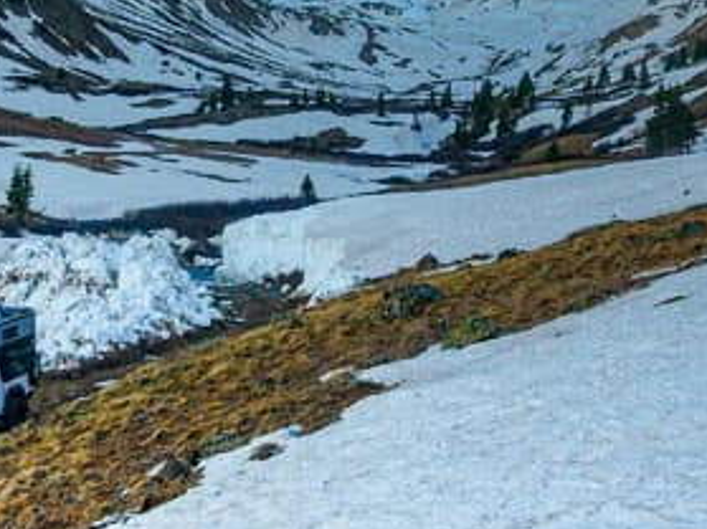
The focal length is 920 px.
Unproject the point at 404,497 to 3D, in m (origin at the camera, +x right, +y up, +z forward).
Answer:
(0.46, -2.55, 10.52)

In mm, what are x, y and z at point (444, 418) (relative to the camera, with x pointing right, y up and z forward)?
(1125, -2126, 13362)

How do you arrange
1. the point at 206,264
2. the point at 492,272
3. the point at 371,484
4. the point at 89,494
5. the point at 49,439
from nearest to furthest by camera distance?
the point at 371,484 → the point at 89,494 → the point at 49,439 → the point at 492,272 → the point at 206,264

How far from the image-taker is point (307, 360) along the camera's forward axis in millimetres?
20143

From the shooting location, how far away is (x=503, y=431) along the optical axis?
40.0 ft

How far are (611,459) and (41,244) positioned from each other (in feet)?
122

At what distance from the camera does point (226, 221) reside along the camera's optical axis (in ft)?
239

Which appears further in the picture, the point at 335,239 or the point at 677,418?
the point at 335,239

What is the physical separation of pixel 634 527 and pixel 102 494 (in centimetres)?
776

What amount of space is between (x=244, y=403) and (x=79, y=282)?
2273 centimetres

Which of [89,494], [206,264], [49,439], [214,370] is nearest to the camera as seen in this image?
[89,494]

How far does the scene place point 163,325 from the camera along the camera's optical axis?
1406 inches

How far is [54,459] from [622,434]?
951 centimetres

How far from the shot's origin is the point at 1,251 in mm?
46242

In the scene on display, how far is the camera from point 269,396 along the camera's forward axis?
17.5 m

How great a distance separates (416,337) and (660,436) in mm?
9628

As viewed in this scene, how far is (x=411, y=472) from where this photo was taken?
11.3 metres

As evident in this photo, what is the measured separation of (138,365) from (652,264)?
658 inches

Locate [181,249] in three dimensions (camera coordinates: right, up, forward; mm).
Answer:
(-11460, 976, 59315)

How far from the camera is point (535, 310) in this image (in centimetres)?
2042

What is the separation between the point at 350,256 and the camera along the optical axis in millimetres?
41870

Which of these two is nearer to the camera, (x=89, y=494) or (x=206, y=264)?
(x=89, y=494)
